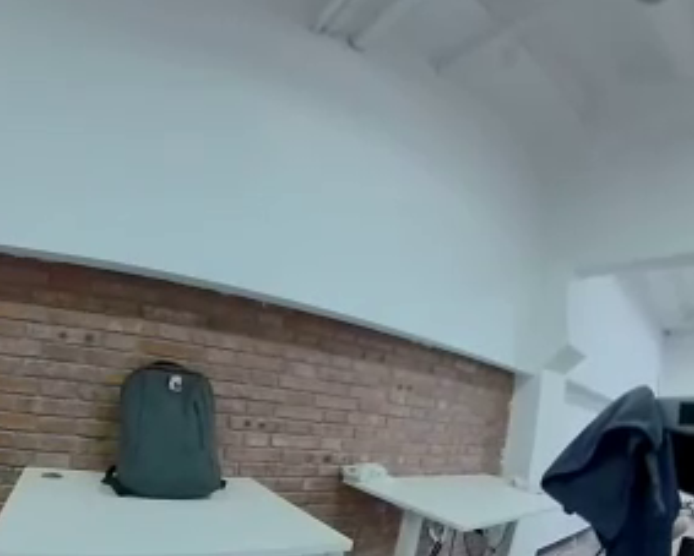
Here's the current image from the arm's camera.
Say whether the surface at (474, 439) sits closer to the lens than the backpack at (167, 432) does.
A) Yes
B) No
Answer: B) No
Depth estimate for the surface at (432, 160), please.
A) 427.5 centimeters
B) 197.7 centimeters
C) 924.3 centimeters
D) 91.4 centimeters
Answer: B) 197.7 centimeters
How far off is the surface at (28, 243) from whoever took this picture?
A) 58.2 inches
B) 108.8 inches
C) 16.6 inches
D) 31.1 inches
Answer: D) 31.1 inches
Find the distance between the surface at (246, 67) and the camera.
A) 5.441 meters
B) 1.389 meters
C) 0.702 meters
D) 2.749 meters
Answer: B) 1.389 meters
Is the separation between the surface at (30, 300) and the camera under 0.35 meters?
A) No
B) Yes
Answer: A) No
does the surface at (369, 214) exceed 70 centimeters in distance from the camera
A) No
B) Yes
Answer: B) Yes
